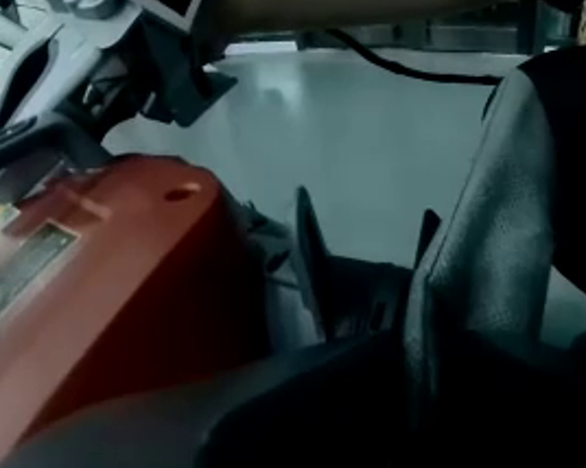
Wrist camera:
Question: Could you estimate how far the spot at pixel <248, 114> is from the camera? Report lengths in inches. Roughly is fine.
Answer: Depth: 57 in.

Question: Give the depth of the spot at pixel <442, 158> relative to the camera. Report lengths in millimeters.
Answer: I'd estimate 874 mm.

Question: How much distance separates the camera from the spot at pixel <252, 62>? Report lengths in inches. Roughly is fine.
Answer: Depth: 87 in.

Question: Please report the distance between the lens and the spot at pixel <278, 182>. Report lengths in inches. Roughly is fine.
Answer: The spot at pixel <278, 182> sits about 38 in away.

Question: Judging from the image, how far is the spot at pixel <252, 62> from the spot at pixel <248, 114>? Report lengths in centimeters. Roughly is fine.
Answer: Approximately 102 cm.

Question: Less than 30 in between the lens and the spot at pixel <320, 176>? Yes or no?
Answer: no

